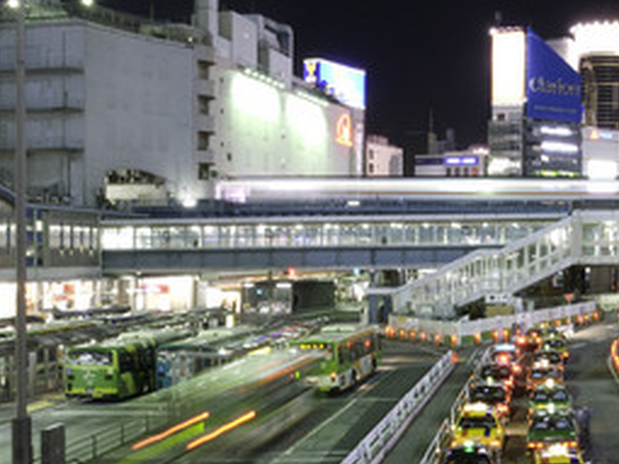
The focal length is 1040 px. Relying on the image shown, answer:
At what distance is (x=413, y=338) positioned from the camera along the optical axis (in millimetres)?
61612

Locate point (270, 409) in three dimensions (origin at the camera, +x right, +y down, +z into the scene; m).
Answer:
(-1.09, 6.34, 38.79)

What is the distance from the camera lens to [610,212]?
6993 centimetres

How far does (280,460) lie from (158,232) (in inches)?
2145

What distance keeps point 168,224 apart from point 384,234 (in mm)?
15377

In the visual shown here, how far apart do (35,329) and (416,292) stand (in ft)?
84.8

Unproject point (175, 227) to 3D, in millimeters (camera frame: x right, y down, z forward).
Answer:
(-8770, -234, 82546)

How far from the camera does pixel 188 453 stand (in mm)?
31127

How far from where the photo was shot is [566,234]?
7008cm

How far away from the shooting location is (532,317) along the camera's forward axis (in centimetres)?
6510

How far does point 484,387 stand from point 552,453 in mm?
10960

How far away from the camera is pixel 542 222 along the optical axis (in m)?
77.2

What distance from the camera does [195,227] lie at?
82733 mm

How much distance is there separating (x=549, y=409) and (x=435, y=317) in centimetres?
3496

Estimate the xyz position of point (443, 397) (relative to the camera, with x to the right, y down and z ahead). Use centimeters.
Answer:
(512, 627, 3960)

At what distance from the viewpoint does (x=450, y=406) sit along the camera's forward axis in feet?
120

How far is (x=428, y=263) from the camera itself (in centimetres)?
7943
